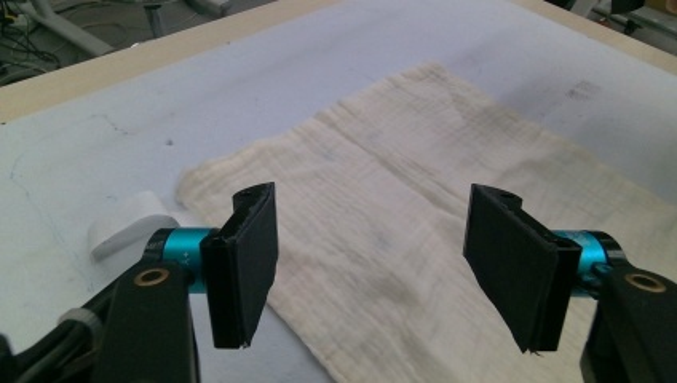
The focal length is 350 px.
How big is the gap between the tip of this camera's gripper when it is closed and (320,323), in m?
0.11

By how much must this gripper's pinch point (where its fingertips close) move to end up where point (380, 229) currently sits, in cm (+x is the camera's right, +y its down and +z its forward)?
(1.9, 1.9, 12.7)

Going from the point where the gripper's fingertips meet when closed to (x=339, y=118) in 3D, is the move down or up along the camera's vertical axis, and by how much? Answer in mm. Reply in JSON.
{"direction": "up", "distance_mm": 71}

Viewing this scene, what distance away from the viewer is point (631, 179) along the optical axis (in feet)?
0.99

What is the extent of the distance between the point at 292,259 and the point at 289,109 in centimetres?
14.5

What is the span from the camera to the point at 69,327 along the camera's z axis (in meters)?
0.06

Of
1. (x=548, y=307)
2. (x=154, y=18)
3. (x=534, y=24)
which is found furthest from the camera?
(x=154, y=18)

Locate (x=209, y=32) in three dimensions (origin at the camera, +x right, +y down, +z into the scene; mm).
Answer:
(-138, -171, 370)

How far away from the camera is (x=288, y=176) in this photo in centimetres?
26.0

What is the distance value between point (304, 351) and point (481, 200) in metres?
0.14

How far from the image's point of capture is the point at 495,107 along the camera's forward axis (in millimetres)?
342

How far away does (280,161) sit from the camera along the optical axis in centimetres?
26.7

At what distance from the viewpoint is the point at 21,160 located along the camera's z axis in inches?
9.51

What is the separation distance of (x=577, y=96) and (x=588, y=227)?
0.593 feet

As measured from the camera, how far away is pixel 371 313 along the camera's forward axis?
20.4cm

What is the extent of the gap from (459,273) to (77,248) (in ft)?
0.78

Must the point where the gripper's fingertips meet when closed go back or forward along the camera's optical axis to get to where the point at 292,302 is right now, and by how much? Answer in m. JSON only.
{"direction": "forward", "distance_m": 0.089}

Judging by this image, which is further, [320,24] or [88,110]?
[320,24]

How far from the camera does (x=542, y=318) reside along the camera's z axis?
0.07 m

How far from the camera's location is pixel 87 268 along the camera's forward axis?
7.89 inches

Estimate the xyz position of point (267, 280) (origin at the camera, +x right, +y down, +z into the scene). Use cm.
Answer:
(-1.9, 2.4, 9.3)

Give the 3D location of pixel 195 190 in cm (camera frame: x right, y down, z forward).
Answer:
(-10.0, -0.1, 24.2)

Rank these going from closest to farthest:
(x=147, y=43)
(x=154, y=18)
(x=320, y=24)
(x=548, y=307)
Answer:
1. (x=548, y=307)
2. (x=147, y=43)
3. (x=320, y=24)
4. (x=154, y=18)

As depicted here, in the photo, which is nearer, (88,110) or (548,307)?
(548,307)

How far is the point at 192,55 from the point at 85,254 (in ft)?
0.72

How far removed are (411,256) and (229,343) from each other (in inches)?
6.76

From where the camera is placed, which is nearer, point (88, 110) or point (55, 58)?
point (88, 110)
